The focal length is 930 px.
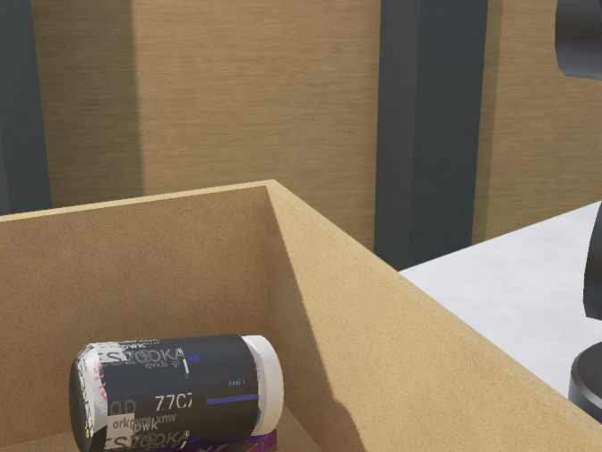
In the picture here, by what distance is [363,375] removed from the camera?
1.872ft

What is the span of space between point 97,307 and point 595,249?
34.8cm

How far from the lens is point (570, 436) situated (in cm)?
38.7

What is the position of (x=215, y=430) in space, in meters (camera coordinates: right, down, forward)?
(-0.053, 0.126, 0.574)

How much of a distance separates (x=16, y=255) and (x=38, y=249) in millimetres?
15

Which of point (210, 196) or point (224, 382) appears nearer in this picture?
point (224, 382)

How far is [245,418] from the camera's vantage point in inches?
22.87

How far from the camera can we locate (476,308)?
87.3cm

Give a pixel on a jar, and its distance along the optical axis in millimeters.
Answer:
(174,393), 557 millimeters

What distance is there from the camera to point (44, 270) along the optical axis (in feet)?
2.073

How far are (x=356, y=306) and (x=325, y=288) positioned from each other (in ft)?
0.148

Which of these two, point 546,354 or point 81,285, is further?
point 546,354

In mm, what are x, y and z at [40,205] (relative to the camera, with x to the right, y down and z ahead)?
(-682, -53, 2462)

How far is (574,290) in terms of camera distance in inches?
35.81

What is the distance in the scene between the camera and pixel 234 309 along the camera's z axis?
70.3 centimetres

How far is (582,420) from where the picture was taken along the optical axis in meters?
0.387

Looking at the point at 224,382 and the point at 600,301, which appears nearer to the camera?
the point at 224,382

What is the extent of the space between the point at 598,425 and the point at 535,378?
0.042 metres
